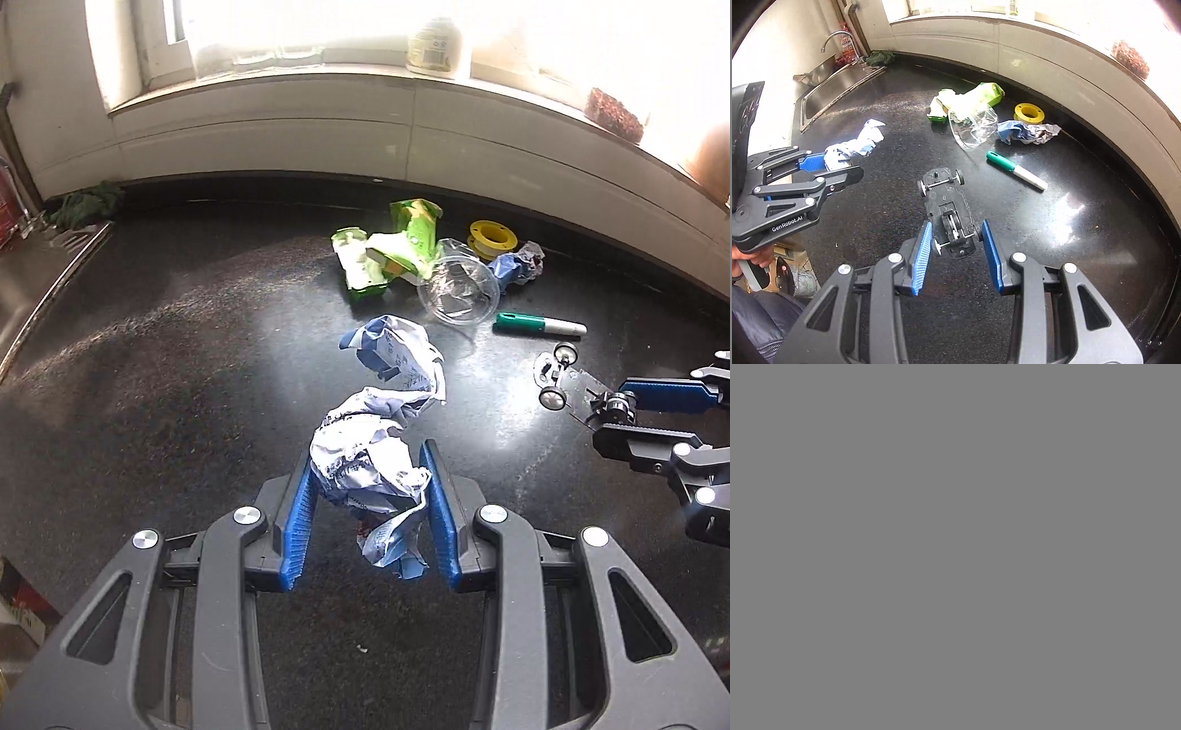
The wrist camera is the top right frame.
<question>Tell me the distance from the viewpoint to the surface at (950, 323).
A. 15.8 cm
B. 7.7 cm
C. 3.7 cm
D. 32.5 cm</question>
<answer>A. 15.8 cm</answer>
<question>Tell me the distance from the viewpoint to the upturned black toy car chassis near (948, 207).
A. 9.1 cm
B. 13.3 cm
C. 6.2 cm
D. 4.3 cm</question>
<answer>B. 13.3 cm</answer>
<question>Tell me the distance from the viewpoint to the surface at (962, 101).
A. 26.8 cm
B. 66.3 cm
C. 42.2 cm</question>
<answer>A. 26.8 cm</answer>
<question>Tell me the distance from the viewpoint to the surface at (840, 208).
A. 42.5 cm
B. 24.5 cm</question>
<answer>B. 24.5 cm</answer>
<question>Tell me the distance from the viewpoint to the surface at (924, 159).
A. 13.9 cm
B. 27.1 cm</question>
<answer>B. 27.1 cm</answer>
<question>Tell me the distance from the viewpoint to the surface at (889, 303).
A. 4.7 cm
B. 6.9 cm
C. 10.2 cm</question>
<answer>A. 4.7 cm</answer>
